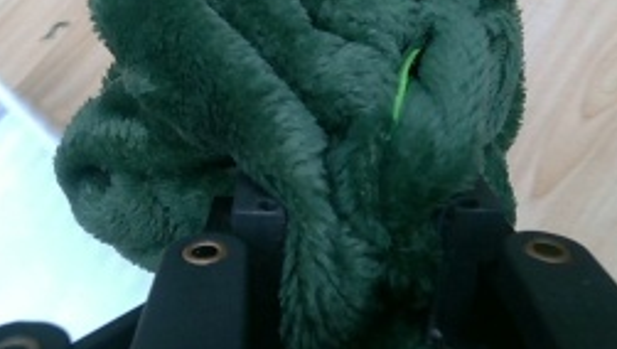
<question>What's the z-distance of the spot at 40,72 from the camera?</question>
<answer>Looks like 330 millimeters.</answer>
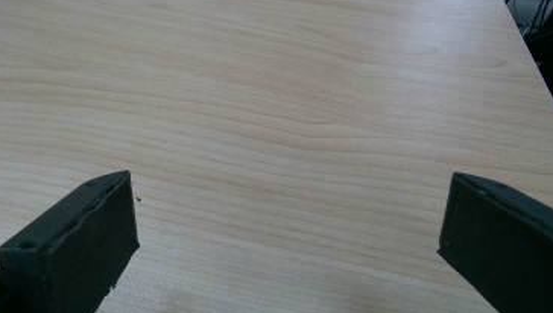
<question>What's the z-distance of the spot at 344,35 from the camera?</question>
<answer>Looks like 234 millimeters.</answer>
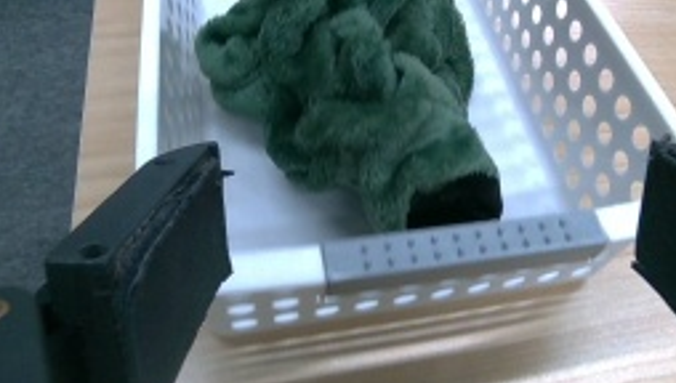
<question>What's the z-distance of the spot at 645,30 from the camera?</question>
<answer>Looks like 323 millimeters.</answer>
